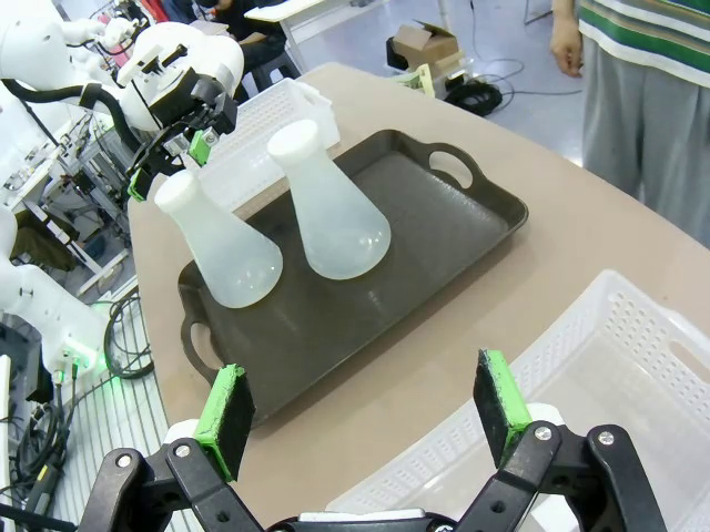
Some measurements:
Work out how far the point at x=87, y=446 is from the point at x=467, y=70.
Options: 2514 mm | 1530 mm
-> 2514 mm
Give me the direct distance from the point at x=535, y=392 to the point at x=525, y=83.
Options: 607 mm | 4586 mm | 1191 mm | 2337 mm
-> 2337 mm
Looking at this photo, what's the depth of the point at x=87, y=446?
Options: 1990 mm | 917 mm | 1351 mm | 623 mm
-> 623 mm
The point at x=608, y=41 is how far from the camera?
Options: 503 mm | 734 mm
-> 503 mm
how much farther is the point at x=525, y=83 compared to the point at x=535, y=392
Options: 944 mm | 1765 mm | 505 mm | 3301 mm
-> 1765 mm
Check which of the point at x=77, y=341 and the point at x=467, y=70 is farther from the camera.
Options: the point at x=77, y=341 | the point at x=467, y=70
-> the point at x=467, y=70
